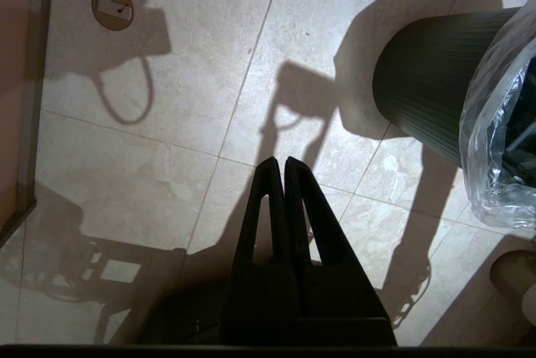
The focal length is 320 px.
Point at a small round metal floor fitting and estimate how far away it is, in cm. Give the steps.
Position in the image: (116, 16)
Edge pixels: (94, 15), (133, 15)
Apparent span = 133 − 94 = 39 px
Physical span ≈ 5.7 cm
Distance from the camera = focal length × physical span / apparent span = 320 × 5.7 / 39 = 46.8 cm
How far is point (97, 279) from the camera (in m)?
0.683
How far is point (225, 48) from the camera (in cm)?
53.2
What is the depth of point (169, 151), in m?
0.590
